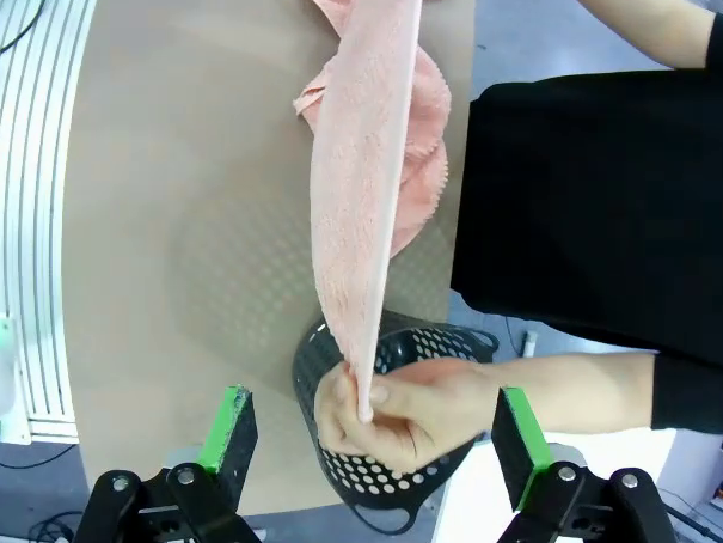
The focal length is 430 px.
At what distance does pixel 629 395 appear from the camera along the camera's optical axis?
1.366ft

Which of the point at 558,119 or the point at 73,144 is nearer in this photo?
the point at 73,144

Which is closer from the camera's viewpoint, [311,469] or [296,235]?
[296,235]

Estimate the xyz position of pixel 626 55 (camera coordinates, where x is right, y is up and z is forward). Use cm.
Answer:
(164.2, 135.1, 208.8)

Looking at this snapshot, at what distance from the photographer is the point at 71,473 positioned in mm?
1297

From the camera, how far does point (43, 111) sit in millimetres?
534

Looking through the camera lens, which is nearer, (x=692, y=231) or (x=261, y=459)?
(x=692, y=231)

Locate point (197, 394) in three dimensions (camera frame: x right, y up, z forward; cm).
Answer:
(-23.7, -17.6, 57.7)

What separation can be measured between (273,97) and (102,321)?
0.383 m

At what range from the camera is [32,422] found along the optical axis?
0.587 meters

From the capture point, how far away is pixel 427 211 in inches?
25.48

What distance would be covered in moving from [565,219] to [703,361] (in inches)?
10.31

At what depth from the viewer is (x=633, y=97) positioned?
44.3 cm

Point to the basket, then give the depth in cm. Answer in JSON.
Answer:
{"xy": [421, 339], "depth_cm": 46.2}

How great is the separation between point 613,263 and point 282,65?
510mm

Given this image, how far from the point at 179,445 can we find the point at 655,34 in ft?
2.842

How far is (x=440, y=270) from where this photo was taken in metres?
0.705

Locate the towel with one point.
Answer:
[365, 169]

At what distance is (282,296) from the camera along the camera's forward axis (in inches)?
23.87
